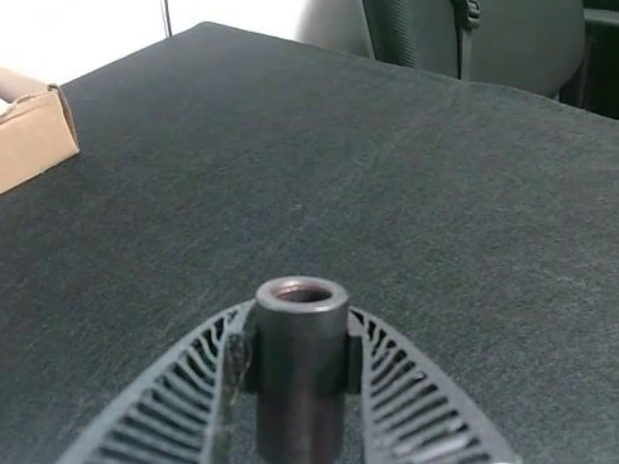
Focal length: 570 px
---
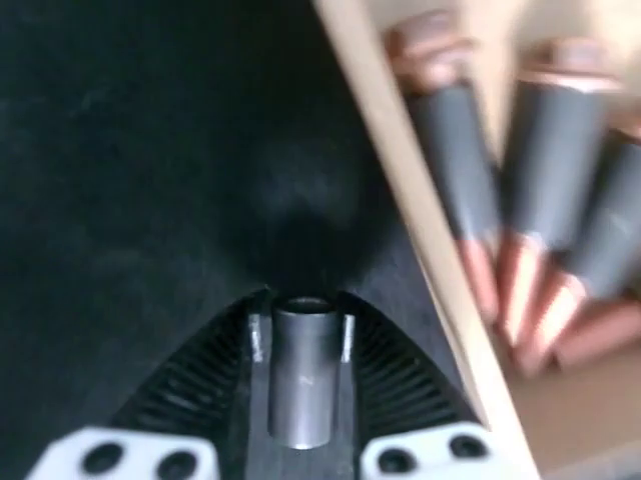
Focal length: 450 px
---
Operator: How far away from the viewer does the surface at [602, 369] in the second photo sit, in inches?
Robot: 7
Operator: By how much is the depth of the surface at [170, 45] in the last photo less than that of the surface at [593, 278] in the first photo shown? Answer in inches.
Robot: 6
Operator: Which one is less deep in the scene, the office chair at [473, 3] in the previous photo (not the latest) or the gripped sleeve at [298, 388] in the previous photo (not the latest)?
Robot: gripped sleeve
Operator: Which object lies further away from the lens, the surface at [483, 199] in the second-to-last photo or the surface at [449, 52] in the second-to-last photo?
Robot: surface at [449, 52] in the second-to-last photo
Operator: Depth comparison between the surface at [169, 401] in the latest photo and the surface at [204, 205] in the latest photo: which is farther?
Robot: surface at [204, 205] in the latest photo
